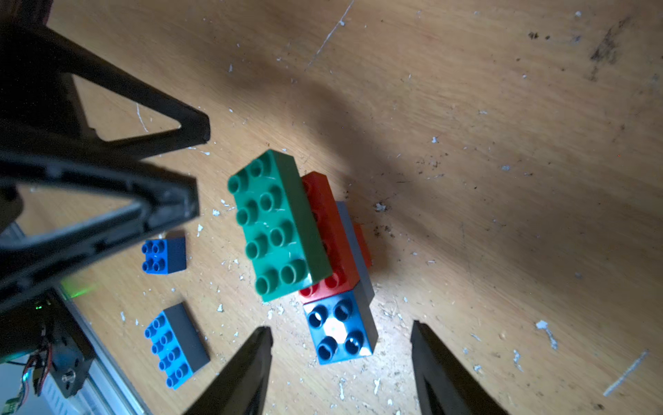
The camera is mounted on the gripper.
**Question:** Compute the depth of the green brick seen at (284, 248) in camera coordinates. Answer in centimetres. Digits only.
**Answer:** 10.8

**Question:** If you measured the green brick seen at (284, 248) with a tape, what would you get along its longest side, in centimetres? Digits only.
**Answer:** 6.1

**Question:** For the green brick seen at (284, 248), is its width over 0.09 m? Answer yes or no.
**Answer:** No.

